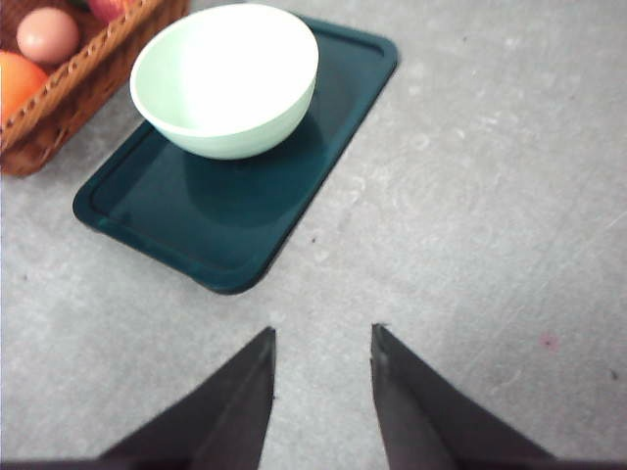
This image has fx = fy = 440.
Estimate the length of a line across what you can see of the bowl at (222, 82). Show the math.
Actual span: about 12.7 cm
Opposite edges: (130, 81), (314, 81)
Apparent span = 314 - 130 = 184 px
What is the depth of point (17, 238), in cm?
33.1
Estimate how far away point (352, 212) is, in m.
0.32
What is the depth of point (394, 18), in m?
0.42
